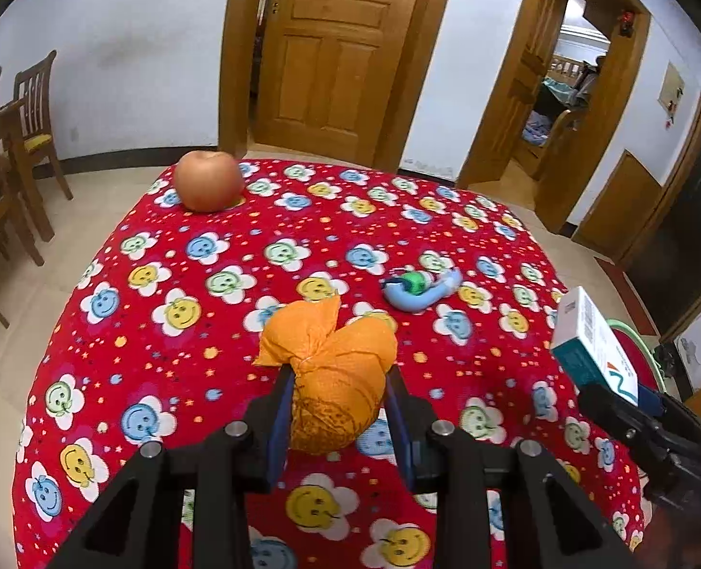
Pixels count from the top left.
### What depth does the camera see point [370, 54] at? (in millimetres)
It's 1216 mm away.

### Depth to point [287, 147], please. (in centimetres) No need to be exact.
Maybe 169 cm.

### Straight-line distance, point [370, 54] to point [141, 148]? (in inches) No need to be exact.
About 55 in, straight-line.

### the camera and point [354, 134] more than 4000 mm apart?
No.

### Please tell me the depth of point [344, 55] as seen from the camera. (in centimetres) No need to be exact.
I'd estimate 125 cm.

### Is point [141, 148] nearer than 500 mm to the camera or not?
No.

